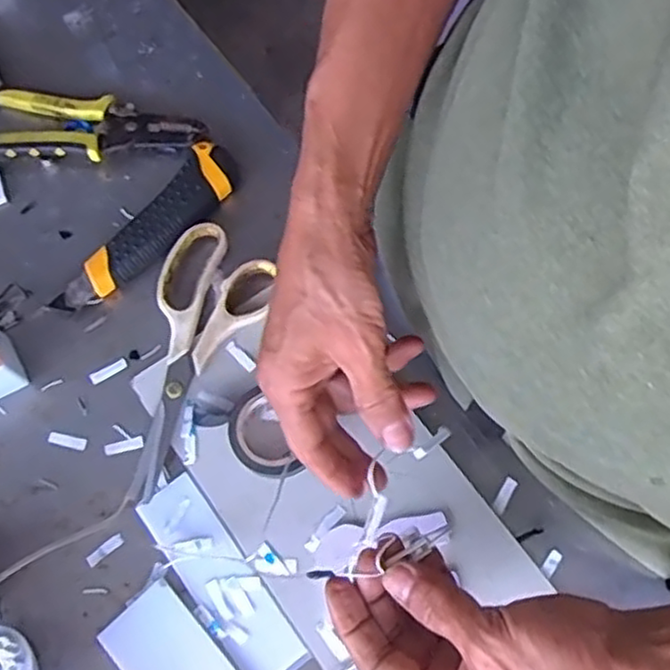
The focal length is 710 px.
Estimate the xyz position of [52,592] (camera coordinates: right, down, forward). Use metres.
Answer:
(-0.175, 0.159, 0.441)

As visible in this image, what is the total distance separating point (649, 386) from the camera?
256mm

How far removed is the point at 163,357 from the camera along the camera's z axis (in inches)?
19.10

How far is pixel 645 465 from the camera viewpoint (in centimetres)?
27.8

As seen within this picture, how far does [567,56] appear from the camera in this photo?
252mm

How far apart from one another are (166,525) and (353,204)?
0.237 meters

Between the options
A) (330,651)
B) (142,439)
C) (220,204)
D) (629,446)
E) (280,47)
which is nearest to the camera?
(629,446)

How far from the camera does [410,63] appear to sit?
0.364 m

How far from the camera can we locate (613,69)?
9.56 inches

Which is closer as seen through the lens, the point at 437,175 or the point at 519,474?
the point at 437,175

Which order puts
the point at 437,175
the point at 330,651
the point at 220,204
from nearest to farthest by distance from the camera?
the point at 437,175, the point at 330,651, the point at 220,204

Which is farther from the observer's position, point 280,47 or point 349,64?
point 280,47

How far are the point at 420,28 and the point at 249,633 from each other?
354 millimetres

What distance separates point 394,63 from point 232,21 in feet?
4.536

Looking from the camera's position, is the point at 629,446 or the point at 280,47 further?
the point at 280,47

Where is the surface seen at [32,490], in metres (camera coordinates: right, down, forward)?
(-0.196, 0.101, 0.462)

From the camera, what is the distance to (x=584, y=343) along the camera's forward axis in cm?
26.3

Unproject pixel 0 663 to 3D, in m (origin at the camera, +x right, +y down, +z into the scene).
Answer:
(-0.181, 0.177, 0.385)

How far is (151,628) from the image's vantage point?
42.4cm

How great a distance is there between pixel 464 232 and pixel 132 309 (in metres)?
0.285

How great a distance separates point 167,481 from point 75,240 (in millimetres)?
192

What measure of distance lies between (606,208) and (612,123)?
2.9 centimetres

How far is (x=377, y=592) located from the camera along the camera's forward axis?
1.204 feet
